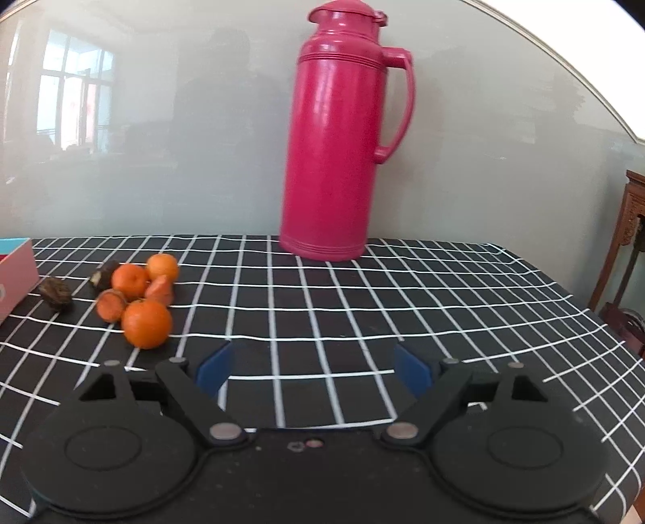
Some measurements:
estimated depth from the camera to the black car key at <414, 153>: no black car key in this image
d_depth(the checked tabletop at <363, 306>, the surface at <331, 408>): 12 cm
